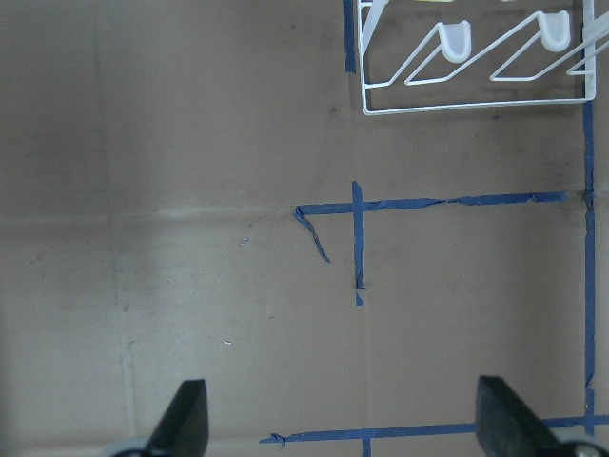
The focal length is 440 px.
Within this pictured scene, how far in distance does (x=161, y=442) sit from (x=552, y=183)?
18.09 inches

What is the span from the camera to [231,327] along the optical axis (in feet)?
1.51

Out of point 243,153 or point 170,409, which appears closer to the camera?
point 170,409

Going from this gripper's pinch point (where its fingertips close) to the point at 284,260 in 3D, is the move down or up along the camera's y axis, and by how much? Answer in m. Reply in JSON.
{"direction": "up", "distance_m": 0.025}

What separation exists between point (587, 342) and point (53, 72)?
2.022 feet

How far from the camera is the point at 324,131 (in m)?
0.45

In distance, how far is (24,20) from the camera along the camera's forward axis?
17.28 inches

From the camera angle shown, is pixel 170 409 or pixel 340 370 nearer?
pixel 170 409

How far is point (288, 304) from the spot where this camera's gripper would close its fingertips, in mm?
303

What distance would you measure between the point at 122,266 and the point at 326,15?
1.075 feet

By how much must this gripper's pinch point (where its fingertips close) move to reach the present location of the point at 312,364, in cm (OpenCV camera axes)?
(-0.5, 8.5, 30.5)

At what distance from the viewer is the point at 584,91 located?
1.463 feet

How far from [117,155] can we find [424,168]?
0.31 m

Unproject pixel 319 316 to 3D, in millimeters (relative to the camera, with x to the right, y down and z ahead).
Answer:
(13, 92, 462)

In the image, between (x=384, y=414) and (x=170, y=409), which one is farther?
(x=384, y=414)

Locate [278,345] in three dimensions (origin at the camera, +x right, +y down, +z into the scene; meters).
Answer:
(-0.029, 0.122, 0.463)

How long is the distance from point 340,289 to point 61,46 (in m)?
0.37

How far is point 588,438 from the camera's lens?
471 mm

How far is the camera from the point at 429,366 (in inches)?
18.34

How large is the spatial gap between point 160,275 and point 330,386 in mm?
212

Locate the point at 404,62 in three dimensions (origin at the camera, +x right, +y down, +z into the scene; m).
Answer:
(0.099, -0.167, 0.444)

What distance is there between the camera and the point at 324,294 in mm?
460

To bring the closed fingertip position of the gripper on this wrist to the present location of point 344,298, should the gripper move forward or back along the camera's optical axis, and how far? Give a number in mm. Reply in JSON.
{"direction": "forward", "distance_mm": 300}

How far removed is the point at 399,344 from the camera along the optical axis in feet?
1.52

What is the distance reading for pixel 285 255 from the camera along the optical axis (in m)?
0.46
